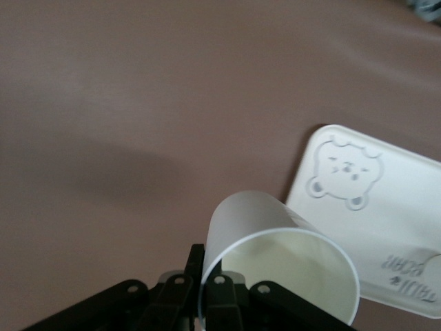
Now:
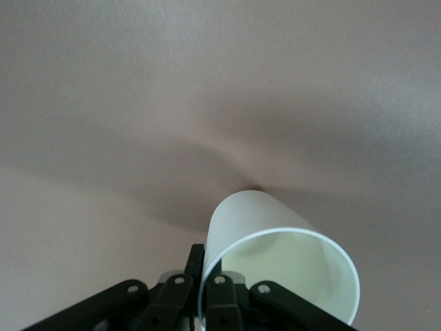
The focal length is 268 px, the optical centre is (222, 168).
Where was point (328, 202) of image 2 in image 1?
[110, 225]
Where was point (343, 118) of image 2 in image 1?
[104, 177]
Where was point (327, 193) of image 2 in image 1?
[108, 219]
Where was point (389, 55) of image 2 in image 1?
[117, 145]
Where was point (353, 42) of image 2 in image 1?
[98, 140]
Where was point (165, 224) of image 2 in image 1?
[13, 254]
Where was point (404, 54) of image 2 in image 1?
[124, 144]
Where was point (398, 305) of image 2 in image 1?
hidden
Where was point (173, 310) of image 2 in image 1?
on the gripper
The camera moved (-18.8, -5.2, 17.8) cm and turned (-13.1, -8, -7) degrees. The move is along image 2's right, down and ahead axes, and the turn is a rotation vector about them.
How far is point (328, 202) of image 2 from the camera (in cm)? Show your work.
Same point in image 1: (110, 225)
Lens distortion: small
Corrected for the turn = (110, 225) rotated by (13.1, 8, 7) degrees = (151, 151)
Shift in x = 151 − 328 = -177 px
Pixels from centre = 151 − 222 = -71 px
Depth = (focal length × move right − pixels from centre × move ahead) / shift = (268 × (-18.8) − (-71) × 17.8) / (-177) = (-5038.4 − (-1263.8)) / (-177) = -3774.6 / (-177) = 21.3 cm
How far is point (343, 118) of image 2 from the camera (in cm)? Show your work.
Same point in image 1: (104, 177)
Lens distortion: small
Corrected for the turn = (104, 177) rotated by (13.1, 8, 7) degrees = (148, 104)
Shift in x = 148 − 343 = -195 px
Pixels from centre = 148 − 222 = -74 px
Depth = (focal length × move right − pixels from centre × move ahead) / shift = (268 × (-18.8) − (-74) × 17.8) / (-195) = (-5038.4 − (-1317.2)) / (-195) = -3721.2 / (-195) = 19.1 cm
